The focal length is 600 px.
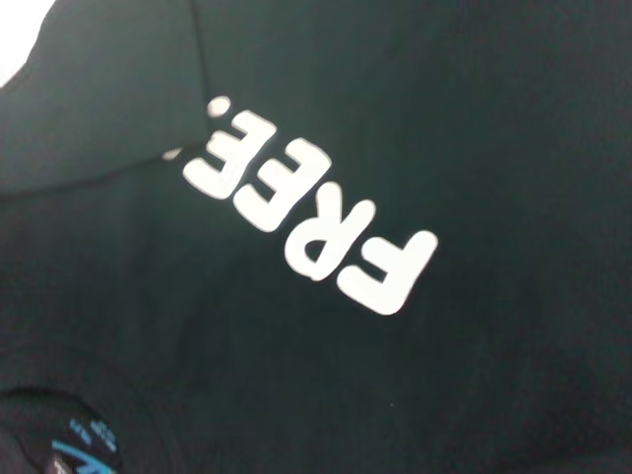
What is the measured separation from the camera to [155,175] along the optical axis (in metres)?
0.352

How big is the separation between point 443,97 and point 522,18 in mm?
64

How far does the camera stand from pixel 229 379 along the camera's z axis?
0.290 m

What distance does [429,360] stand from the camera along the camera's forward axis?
271mm

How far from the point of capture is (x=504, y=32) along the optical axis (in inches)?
13.11

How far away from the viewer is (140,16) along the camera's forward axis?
1.344ft

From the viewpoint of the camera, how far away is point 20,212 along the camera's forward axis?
1.197ft

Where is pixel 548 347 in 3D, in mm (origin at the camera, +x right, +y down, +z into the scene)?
(98, 47, 261)

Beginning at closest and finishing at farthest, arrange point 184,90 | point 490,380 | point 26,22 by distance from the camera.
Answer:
point 490,380 < point 184,90 < point 26,22

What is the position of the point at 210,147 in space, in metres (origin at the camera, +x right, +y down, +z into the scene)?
(-0.065, -0.053, 0.350)

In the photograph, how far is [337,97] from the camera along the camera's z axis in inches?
13.48

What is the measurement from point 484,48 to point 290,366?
0.201 meters

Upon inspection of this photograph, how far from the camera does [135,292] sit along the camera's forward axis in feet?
1.058

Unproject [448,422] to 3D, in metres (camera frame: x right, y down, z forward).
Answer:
(0.054, 0.079, 0.258)

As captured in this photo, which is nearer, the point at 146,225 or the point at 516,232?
the point at 516,232

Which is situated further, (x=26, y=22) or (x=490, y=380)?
(x=26, y=22)

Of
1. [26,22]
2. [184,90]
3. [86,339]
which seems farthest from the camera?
[26,22]

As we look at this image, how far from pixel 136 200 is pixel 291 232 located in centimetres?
9.9

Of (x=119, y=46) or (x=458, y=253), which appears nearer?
(x=458, y=253)

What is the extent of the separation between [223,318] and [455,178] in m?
0.138

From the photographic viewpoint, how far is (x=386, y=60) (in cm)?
34.5

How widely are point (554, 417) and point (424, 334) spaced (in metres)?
0.063

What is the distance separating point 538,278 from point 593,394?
0.177 feet
